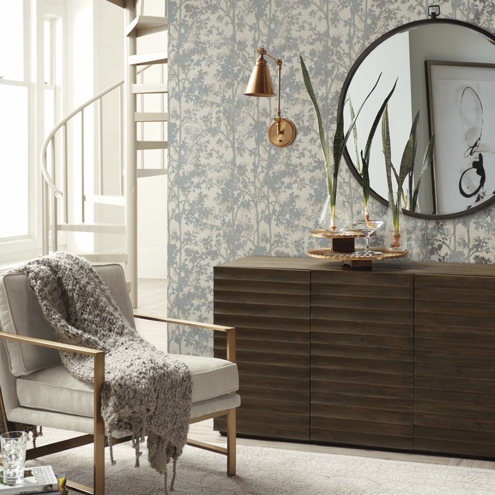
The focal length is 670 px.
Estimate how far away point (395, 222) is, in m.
3.19
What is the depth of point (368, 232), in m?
3.08
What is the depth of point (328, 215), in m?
3.23
